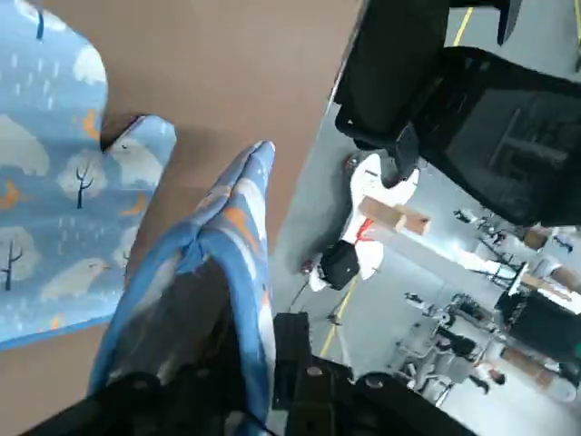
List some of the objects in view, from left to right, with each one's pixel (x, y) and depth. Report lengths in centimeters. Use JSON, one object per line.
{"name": "black office chair", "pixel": [388, 77], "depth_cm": 104.9}
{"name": "cardboard box", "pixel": [392, 219], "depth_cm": 184.5}
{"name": "cardboard box", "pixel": [417, 222], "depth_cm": 205.4}
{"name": "black office chair", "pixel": [507, 133], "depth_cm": 105.4}
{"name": "cardboard box", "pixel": [548, 378], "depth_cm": 159.7}

